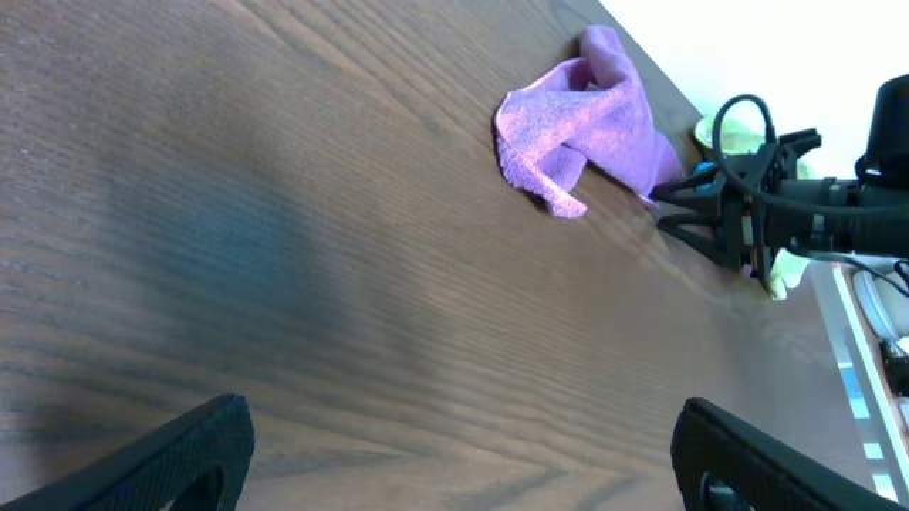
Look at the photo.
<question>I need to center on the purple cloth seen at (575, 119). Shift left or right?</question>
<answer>right</answer>
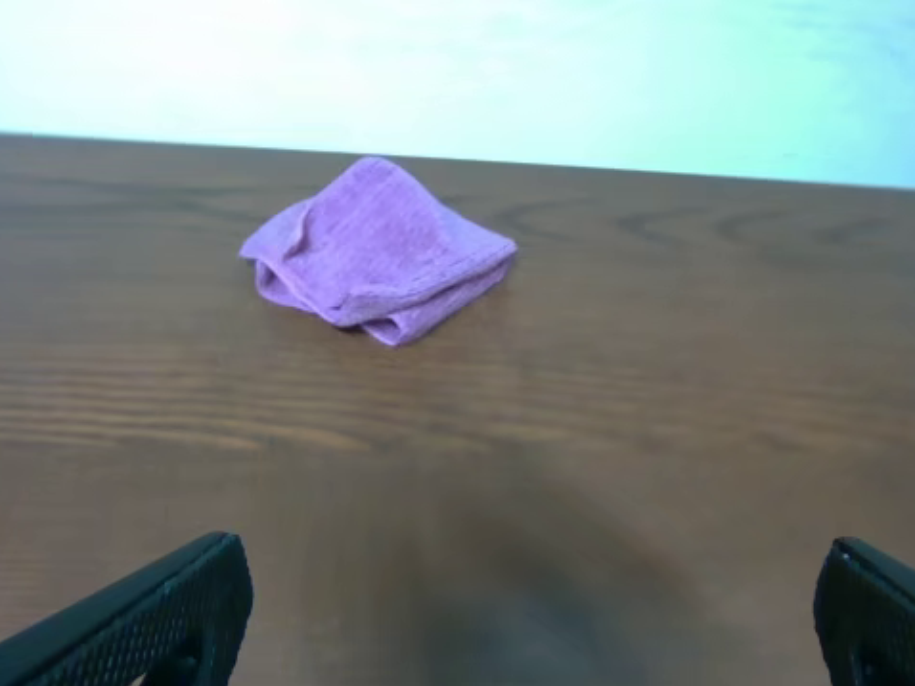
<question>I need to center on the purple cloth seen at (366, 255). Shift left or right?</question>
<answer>left</answer>
